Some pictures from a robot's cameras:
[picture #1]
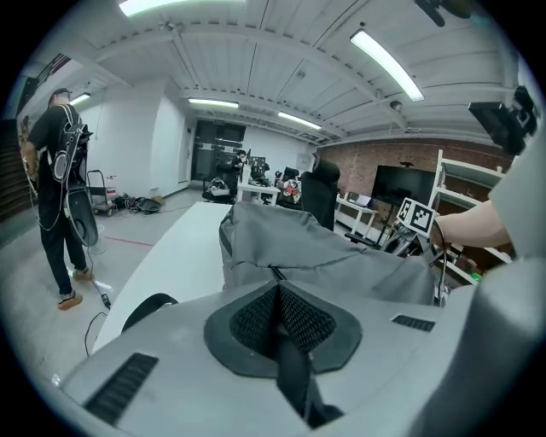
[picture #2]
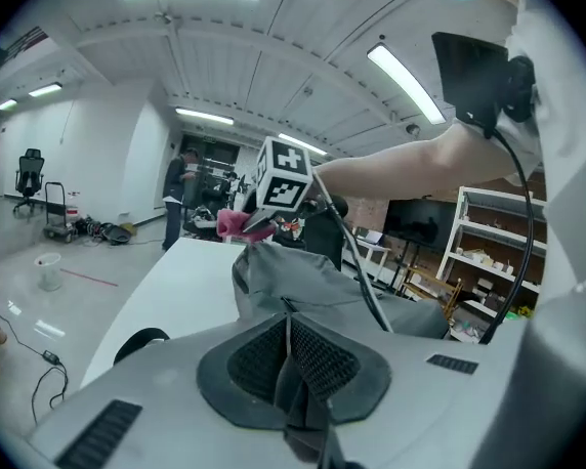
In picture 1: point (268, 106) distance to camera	2.71 m
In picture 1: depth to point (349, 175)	3.46 m
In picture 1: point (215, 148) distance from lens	4.27 m
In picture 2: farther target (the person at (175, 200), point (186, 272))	the person at (175, 200)
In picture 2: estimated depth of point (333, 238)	1.01 m
